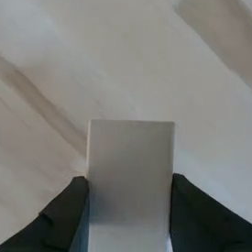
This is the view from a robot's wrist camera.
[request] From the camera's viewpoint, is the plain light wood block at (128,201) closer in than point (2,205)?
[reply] yes
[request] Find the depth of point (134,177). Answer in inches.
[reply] approx. 4.0 inches
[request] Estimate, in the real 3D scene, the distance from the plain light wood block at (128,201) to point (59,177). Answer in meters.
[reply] approx. 0.083 meters
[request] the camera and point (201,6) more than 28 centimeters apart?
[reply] no
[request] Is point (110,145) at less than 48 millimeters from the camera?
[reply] no
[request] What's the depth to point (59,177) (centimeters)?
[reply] approx. 17.4 centimeters
